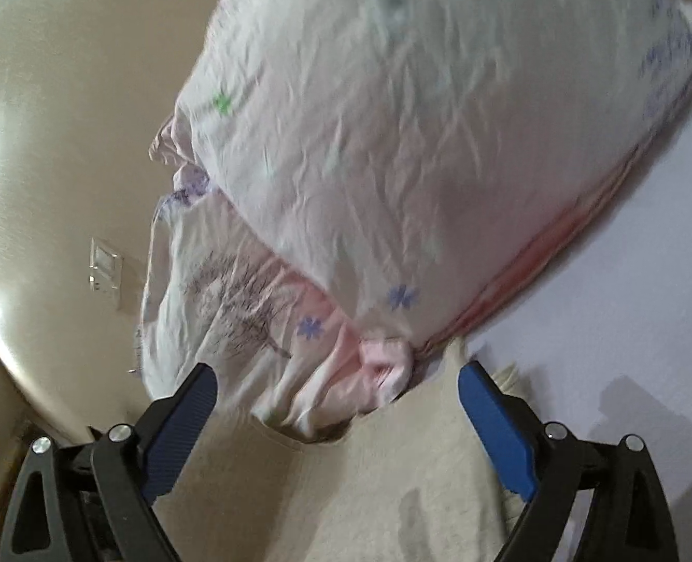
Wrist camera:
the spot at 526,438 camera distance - 6.3 cm
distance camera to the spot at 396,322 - 22.4 cm
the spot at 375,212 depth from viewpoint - 17.2 cm
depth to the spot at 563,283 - 16.1 cm
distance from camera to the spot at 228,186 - 22.7 cm
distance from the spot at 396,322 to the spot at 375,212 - 8.8 cm
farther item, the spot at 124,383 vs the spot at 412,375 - the spot at 124,383
